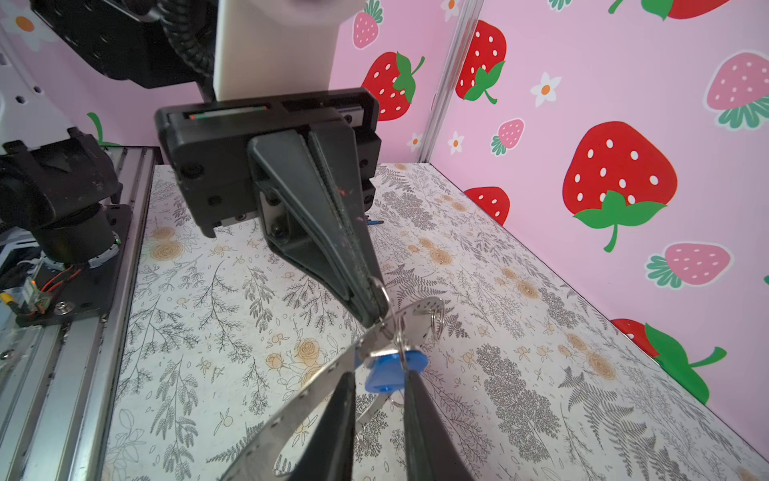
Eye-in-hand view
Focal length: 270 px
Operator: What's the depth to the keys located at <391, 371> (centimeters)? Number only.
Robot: 10.7
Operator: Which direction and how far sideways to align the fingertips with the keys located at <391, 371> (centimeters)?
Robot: 0.6 to the right
